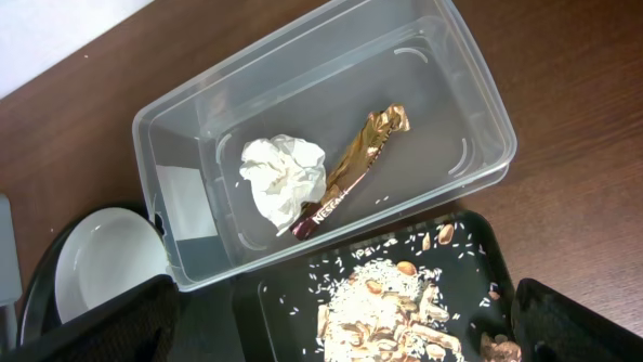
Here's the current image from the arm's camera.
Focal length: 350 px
The white tissue — how far ahead of the fingertips along the approach axis? [cm] Reply in plain English.
24.9 cm more.

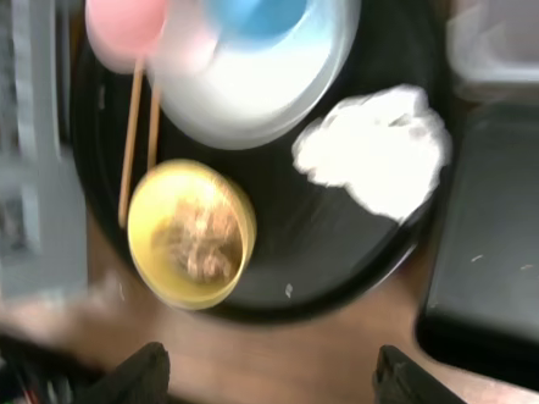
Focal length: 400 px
The white tissue — how far ahead of the fingertips along the approach axis? [cm] Reply in plain English.
21.2 cm more.

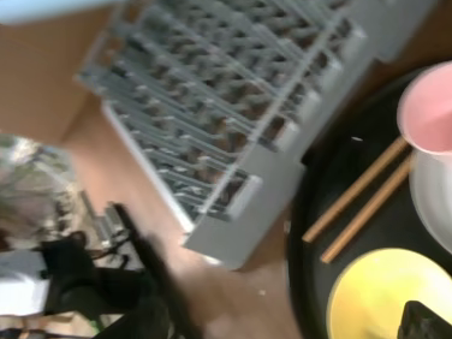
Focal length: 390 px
The pink cup — how far ahead of the fingertips along the approach axis? [cm] Reply in plain English.
25.6 cm more.

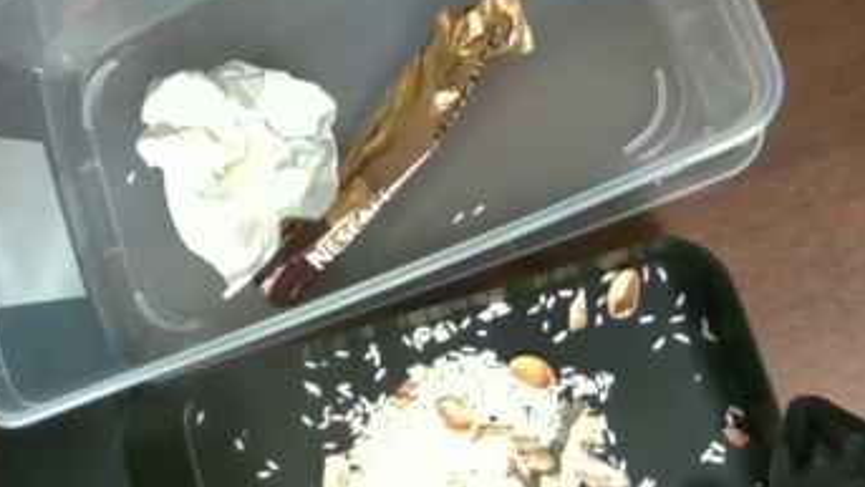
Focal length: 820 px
The white tissue — how far ahead of the fingertips along the approach axis? [cm] Reply in plain English.
24.9 cm more.

